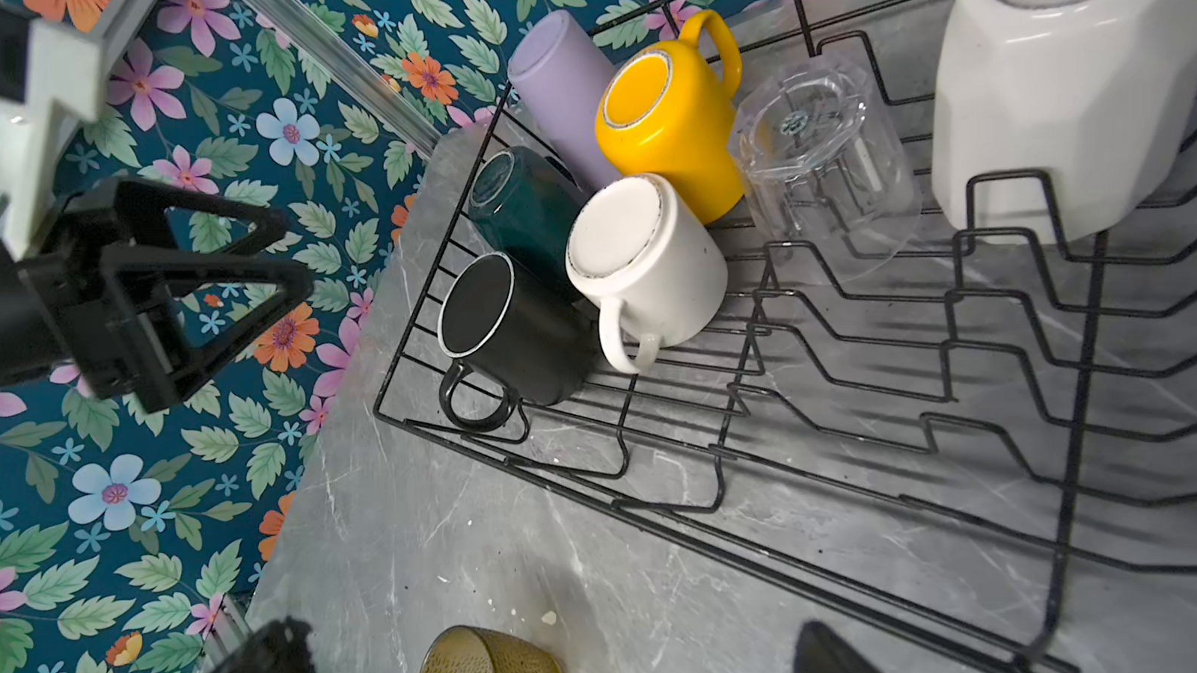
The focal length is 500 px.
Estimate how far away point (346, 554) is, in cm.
56.1
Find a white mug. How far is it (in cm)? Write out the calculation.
Location: (643, 255)
Opposite edges: (590, 200), (688, 339)
Apparent size = √((688 − 590)² + (339 − 200)²) = 170 px
Real size ≈ 10.9 cm
Distance from the camera = focal length × real size ÷ apparent size = 500 × 10.9 ÷ 170 = 32.1 cm
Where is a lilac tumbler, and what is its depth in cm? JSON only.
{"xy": [558, 68], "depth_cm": 36.4}
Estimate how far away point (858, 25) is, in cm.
38.4
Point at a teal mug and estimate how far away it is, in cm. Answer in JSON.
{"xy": [523, 202], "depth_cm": 36.1}
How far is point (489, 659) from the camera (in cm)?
29.2
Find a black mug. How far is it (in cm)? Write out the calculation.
Location: (513, 333)
Opposite edges: (441, 307), (558, 402)
Apparent size = √((558 − 441)² + (402 − 307)²) = 151 px
Real size ≈ 11.3 cm
Distance from the camera = focal length × real size ÷ apparent size = 500 × 11.3 ÷ 151 = 37.4 cm
